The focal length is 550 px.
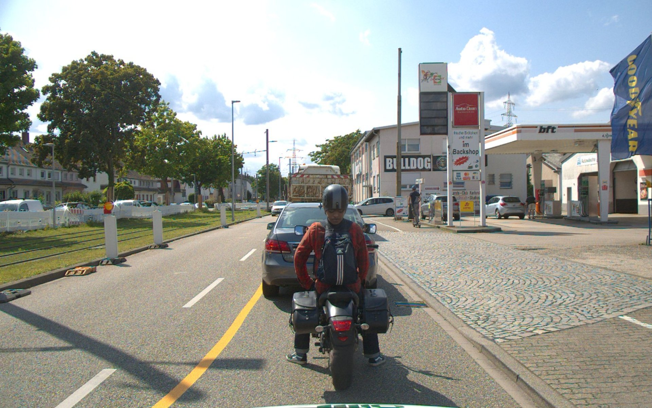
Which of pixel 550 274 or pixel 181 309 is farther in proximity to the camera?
pixel 550 274

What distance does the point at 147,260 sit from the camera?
48.4ft

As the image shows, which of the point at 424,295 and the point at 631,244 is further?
the point at 631,244

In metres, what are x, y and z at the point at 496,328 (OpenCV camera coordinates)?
(1.95, 1.43, 6.45)

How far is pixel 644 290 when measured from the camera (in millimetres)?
8423

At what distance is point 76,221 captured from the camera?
3394cm

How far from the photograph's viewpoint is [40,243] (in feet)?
70.6

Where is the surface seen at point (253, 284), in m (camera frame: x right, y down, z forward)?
(-1.43, 1.47, 10.09)

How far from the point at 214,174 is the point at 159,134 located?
19375 millimetres

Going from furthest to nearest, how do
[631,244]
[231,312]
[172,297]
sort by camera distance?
[631,244], [172,297], [231,312]

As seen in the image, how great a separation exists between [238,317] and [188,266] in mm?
5961

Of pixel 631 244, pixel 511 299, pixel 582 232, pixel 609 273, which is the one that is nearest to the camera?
pixel 511 299

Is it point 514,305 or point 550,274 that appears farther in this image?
point 550,274

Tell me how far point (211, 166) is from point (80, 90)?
3531 centimetres

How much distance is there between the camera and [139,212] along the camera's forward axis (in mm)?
46162

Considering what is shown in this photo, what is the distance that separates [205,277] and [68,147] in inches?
1196

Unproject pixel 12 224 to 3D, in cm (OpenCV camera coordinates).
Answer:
(-1555, 109, 2671)

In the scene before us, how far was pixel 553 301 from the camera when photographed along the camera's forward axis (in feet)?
25.9

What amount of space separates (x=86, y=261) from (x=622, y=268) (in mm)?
12368

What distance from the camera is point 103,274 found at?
1225cm

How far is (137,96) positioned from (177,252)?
2834 centimetres

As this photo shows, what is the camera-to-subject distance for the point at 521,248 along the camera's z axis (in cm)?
1570

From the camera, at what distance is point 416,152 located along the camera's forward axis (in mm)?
49905
